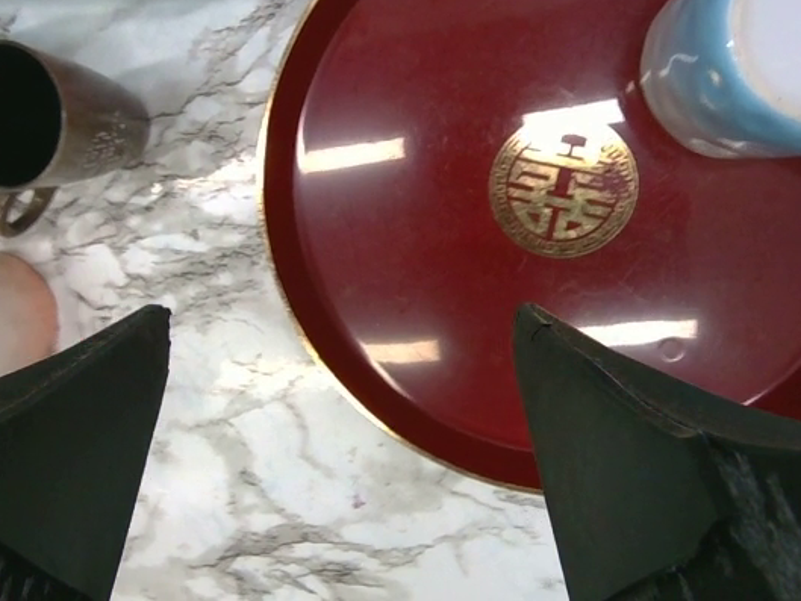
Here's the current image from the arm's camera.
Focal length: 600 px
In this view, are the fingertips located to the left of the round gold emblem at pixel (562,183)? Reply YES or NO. YES
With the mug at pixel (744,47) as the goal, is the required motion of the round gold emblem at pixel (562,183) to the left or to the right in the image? right
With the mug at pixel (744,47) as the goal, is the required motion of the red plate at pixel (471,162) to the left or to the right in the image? right
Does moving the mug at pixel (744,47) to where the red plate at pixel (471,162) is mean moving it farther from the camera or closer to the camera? farther
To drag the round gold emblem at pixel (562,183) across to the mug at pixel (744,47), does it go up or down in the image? up
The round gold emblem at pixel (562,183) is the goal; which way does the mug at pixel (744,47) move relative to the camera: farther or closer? farther
